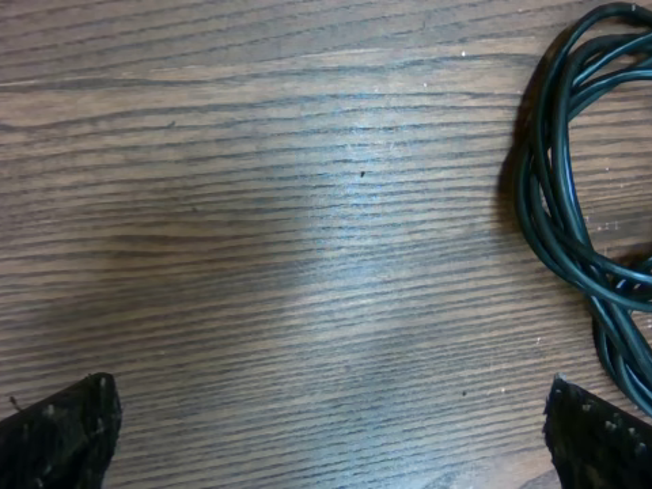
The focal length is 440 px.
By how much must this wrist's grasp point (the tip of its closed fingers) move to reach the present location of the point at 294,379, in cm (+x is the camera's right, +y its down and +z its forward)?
(-1.4, 1.6, 6.8)

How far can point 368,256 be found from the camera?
164mm

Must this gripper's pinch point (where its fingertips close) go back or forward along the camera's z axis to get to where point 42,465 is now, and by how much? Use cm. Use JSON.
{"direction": "back", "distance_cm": 2.2}

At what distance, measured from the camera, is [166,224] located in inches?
6.12

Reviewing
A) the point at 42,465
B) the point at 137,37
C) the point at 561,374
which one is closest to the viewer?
the point at 42,465

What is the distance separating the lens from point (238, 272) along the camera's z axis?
0.521 ft

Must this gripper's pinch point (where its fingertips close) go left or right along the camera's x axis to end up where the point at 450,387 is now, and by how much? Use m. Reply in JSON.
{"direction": "right", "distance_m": 0.046}

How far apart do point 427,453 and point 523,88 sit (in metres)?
0.15

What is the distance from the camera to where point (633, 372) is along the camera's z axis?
0.17 metres

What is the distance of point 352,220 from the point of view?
163 mm

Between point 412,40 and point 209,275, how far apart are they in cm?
11.3

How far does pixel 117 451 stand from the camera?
157 mm

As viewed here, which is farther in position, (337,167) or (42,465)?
(337,167)

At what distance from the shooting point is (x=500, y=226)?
0.17m

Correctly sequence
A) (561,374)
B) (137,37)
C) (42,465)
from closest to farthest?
(42,465) → (137,37) → (561,374)

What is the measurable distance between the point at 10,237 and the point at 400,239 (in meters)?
0.14

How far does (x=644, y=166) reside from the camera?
6.88 inches

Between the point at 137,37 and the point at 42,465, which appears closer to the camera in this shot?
the point at 42,465

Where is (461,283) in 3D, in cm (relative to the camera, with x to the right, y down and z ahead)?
(5.2, 1.5, 16.8)

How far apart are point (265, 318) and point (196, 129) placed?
0.07m

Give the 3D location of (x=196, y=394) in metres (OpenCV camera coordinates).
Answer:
(-0.046, 0.054, 0.159)

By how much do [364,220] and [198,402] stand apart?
0.09 meters

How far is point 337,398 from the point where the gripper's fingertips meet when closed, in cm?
7.4

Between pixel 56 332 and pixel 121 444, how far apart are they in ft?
0.15

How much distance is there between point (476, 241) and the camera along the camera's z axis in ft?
0.55

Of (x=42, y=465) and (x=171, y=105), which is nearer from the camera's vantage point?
(x=42, y=465)

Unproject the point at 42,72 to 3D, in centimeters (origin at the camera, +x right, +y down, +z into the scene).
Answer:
(-9.5, -5.8, 15.0)
